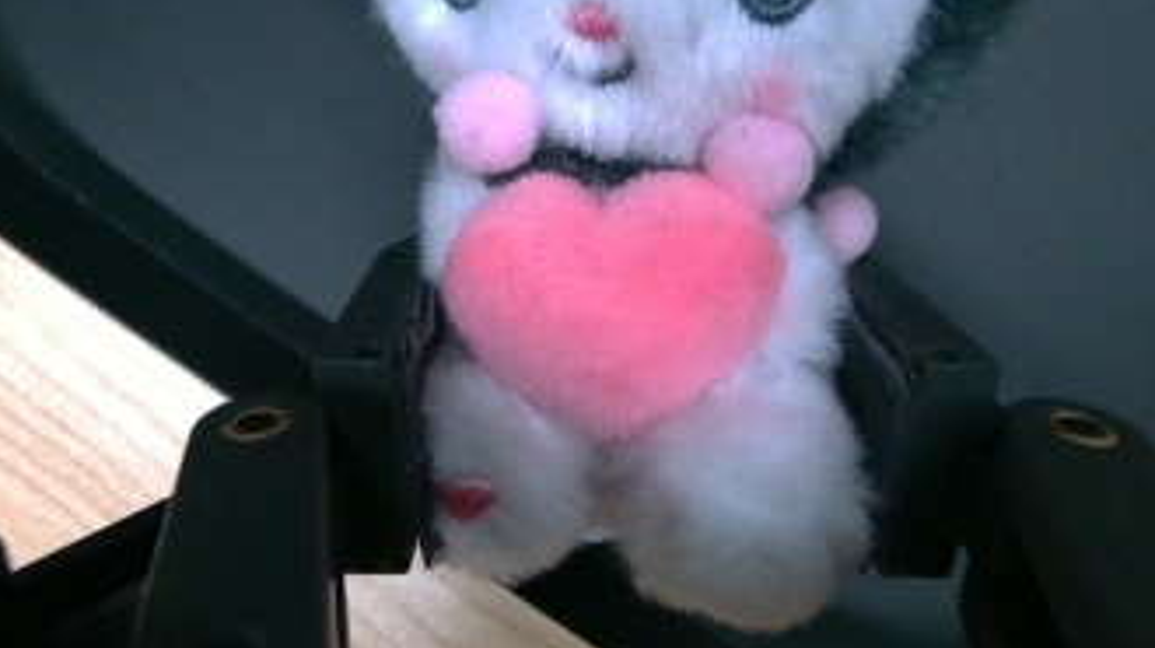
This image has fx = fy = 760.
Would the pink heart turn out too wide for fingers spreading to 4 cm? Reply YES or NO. NO.
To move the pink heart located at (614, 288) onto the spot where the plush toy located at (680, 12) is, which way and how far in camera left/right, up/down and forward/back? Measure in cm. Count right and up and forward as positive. 0.5, 2.2, -0.3
